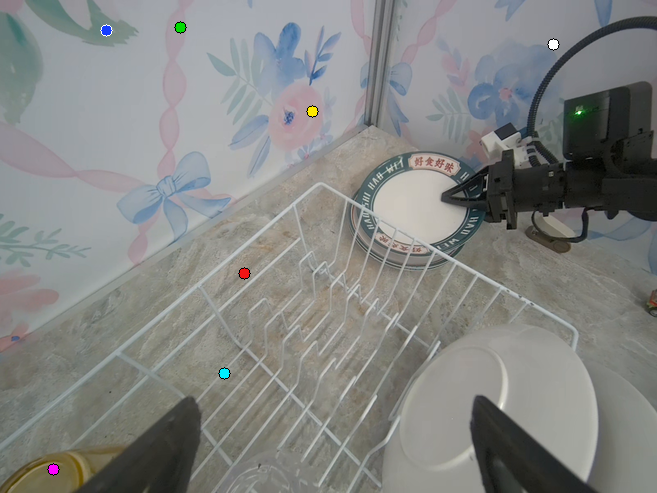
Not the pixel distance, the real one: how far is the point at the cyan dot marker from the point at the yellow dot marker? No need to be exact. about 484 mm
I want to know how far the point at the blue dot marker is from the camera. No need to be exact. about 308 mm
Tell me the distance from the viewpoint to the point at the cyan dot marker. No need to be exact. about 345 mm
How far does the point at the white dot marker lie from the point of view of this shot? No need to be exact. about 426 mm
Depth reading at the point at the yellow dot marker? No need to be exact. about 582 mm
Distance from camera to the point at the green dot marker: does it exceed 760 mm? nope
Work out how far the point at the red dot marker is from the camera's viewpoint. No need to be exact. about 432 mm
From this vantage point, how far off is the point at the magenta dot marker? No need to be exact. about 200 mm
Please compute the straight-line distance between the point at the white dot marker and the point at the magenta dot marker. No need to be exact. about 739 mm
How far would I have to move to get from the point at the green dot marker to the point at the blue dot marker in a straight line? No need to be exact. about 79 mm
